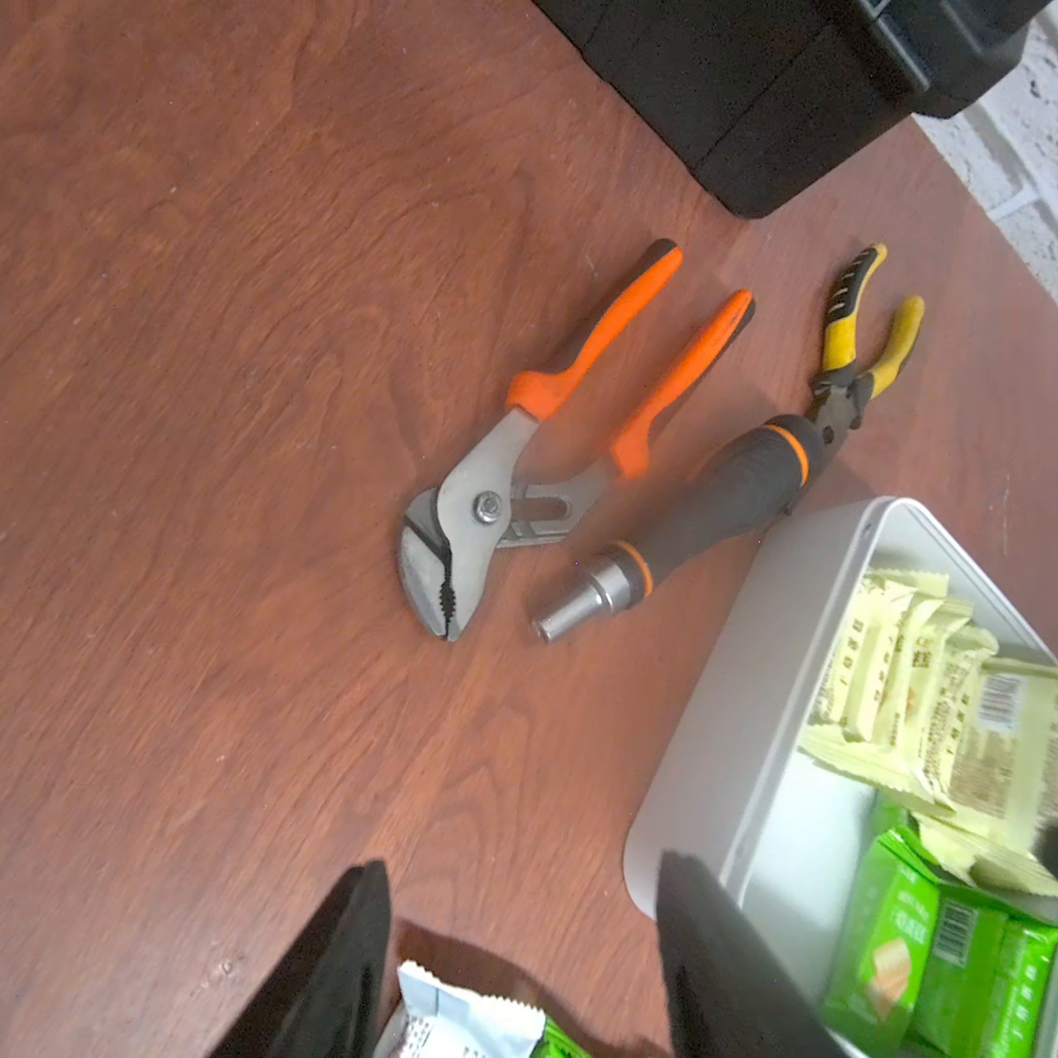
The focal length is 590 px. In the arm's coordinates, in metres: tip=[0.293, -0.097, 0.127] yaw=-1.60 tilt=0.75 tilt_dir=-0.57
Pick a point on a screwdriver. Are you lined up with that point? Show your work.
Screwdriver: pixel (749, 487)
Where the gripper would land if lowered vertically: (381, 752)
Offset right in the image ≈ 0.137 m
Offset up in the image ≈ 0.092 m
Image right, in the arm's axes = (cos(yaw), sin(yaw)) = (cos(-1.60), sin(-1.60)) = (-0.029, -1.000)
Image up, in the arm's axes = (-sin(yaw), cos(yaw)) = (1.000, -0.029)
Move = offset right * image right + offset up * image up = 0.137 * (-0.029, -1.000) + 0.092 * (1.000, -0.029) = (0.088, -0.140) m
Goal = tip + move = (0.293, -0.097) + (0.088, -0.140) = (0.381, -0.237) m
Length of the move = sqrt(0.088^2 + (-0.140)^2) = 0.165 m
Lined up (within 0.02 m)? 0.165 >= 0.02, so no
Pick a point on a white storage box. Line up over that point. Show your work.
White storage box: pixel (744, 806)
Where the gripper would land if lowered vertically: (381, 752)
Offset right in the image ≈ 0.110 m
Offset up in the image ≈ -0.017 m
Image right, in the arm's axes = (cos(yaw), sin(yaw)) = (cos(-1.60), sin(-1.60)) = (-0.029, -1.000)
Image up, in the arm's axes = (-sin(yaw), cos(yaw)) = (1.000, -0.029)
Move = offset right * image right + offset up * image up = 0.110 * (-0.029, -1.000) + (-0.017) * (1.000, -0.029) = (-0.020, -0.110) m
Goal = tip + move = (0.293, -0.097) + (-0.020, -0.110) = (0.273, -0.207) m
Length of the move = sqrt((-0.020)^2 + (-0.110)^2) = 0.112 m
Already lined up (within 0.02 m)? 0.112 >= 0.02, so no
